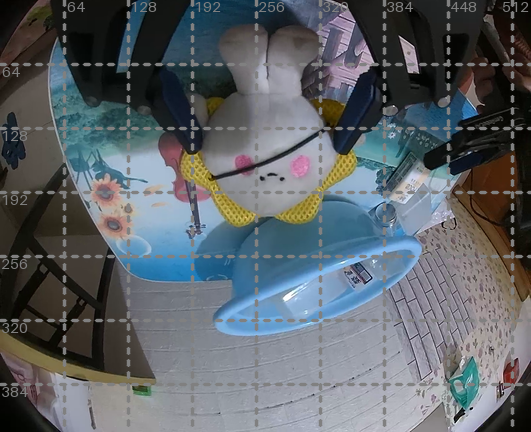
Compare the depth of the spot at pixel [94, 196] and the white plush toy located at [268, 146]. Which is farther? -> The spot at pixel [94, 196].
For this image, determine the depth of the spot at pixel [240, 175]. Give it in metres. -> 0.102 m.
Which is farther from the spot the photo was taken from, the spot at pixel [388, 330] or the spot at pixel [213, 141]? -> The spot at pixel [388, 330].
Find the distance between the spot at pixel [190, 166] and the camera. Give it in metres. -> 0.114 m.
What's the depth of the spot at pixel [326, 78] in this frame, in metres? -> 0.123 m.
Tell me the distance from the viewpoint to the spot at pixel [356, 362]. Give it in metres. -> 0.502 m.
